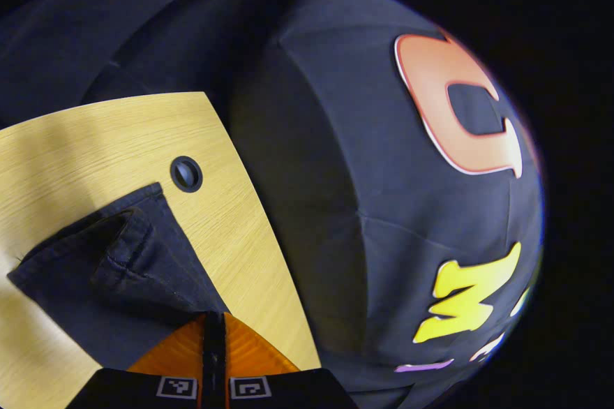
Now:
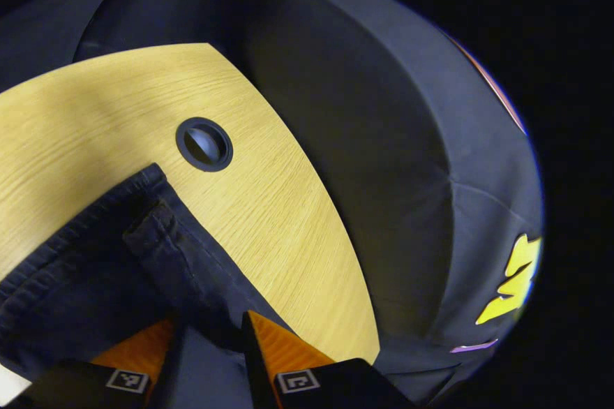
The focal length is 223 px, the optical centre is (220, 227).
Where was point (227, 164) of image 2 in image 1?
[197, 189]
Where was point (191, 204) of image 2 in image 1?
[171, 210]
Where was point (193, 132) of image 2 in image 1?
[179, 165]
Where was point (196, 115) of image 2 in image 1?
[184, 154]
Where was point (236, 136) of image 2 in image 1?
[207, 171]
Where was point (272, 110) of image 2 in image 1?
[237, 154]
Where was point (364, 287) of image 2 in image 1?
[297, 299]
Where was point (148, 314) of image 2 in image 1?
[137, 269]
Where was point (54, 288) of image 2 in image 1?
[88, 241]
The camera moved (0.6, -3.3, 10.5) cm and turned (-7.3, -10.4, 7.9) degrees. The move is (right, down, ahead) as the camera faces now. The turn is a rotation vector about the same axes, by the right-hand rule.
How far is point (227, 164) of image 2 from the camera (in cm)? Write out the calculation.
In image 1: (197, 189)
Lens distortion: too large to triangulate
Depth ≈ 19.1 cm
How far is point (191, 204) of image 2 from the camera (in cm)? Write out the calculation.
In image 1: (171, 210)
Lens distortion: small
Without the rotation = (171, 210) rotated by (7.3, 10.4, -7.9) degrees = (208, 186)
Parallax in y = 186 - 204 = -18 px
Pixels from centre = 186 - 227 = -41 px
Depth = (focal length × move down - pixels from centre × move ahead) / parallax = (223 × (-3.3) - (-41) × 10.5) / (-18) = (-735.9 - (-430.5)) / (-18) = -305.4 / (-18) = 17.0 cm
